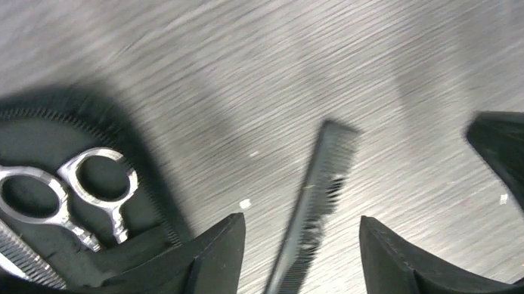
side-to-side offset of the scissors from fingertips Looks like 4.7 inches left.
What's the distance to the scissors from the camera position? I'd estimate 5.1 inches.
